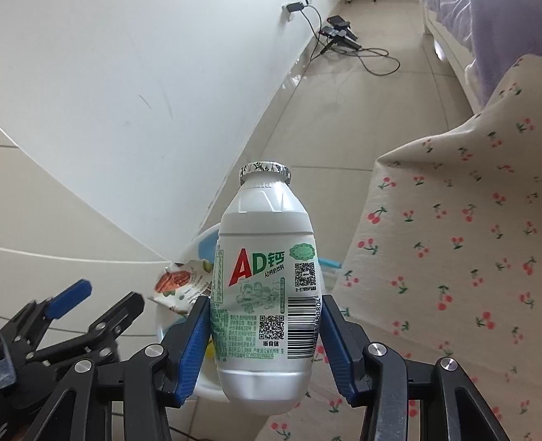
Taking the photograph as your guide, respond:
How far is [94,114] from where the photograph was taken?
0.341m

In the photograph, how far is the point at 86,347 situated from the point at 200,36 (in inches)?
27.14

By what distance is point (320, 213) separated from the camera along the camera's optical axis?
0.610 m

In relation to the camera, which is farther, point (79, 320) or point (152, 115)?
point (152, 115)

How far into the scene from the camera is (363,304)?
0.168m

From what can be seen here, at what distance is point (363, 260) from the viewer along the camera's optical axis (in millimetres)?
185

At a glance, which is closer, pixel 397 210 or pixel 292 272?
pixel 292 272

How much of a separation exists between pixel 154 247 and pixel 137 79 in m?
0.358

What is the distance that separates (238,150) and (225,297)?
0.666 meters

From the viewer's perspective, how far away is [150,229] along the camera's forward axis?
0.487 meters

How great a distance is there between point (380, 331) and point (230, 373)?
0.377 feet

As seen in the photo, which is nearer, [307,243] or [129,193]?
[307,243]

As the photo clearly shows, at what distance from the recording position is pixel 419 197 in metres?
0.192

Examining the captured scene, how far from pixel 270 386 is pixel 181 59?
2.078 ft

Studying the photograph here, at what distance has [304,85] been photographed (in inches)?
38.29

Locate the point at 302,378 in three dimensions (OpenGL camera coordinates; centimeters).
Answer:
(1.4, -6.5, -9.1)

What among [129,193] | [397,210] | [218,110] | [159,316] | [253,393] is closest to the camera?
[253,393]

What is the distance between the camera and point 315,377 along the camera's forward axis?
0.152 m

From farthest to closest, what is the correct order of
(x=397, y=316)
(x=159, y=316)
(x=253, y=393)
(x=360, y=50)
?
(x=360, y=50) → (x=159, y=316) → (x=397, y=316) → (x=253, y=393)

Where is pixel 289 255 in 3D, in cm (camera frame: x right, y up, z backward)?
(0.7, -1.4, -10.0)

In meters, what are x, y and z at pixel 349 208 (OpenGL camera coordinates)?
(0.187, 0.030, -0.587)

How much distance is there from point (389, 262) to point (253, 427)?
1.504 feet

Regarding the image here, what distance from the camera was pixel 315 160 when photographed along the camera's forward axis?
0.710 metres
